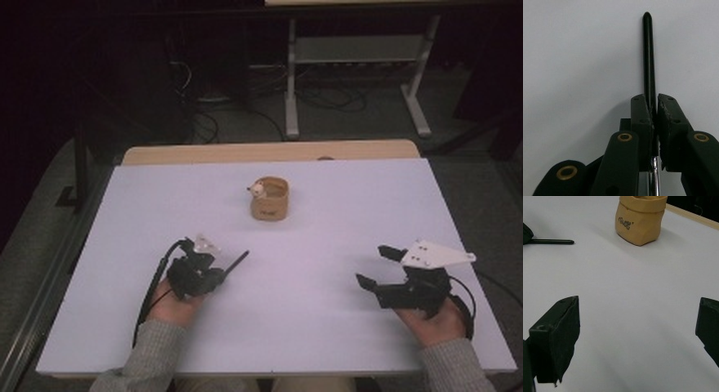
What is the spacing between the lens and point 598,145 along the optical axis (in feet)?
0.363

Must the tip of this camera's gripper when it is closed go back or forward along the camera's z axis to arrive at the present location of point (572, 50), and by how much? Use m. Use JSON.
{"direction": "forward", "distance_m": 0.021}

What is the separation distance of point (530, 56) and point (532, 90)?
27 mm

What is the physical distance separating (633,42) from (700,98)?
0.063 meters

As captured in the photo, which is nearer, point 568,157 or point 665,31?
point 568,157

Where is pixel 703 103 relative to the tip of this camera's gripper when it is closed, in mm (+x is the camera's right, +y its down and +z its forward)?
(35, -4, 1)

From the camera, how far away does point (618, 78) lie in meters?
0.124

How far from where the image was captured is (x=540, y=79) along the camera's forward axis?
0.419 ft

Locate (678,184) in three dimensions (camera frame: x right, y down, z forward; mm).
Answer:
(31, 46, 91)

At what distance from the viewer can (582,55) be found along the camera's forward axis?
0.131 meters

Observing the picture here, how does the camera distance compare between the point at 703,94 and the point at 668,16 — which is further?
the point at 668,16

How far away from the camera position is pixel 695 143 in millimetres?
65

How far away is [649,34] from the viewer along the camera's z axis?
127 mm

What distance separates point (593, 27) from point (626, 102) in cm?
6.5

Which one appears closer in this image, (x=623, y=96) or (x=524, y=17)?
(x=623, y=96)

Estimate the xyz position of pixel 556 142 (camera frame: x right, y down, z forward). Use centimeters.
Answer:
(-3.9, 2.8, 11.3)

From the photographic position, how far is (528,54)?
0.443 ft

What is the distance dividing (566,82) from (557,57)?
0.071 ft

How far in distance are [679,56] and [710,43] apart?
0.088 ft

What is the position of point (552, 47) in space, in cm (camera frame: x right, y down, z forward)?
(-5.0, -3.8, 13.5)

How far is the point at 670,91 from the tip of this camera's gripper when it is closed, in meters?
0.019

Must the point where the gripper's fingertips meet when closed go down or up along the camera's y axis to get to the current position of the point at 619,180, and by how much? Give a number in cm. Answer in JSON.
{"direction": "down", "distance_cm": 1.6}

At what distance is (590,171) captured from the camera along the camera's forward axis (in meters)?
0.063

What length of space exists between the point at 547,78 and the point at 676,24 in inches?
4.09

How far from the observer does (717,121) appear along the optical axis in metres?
0.109
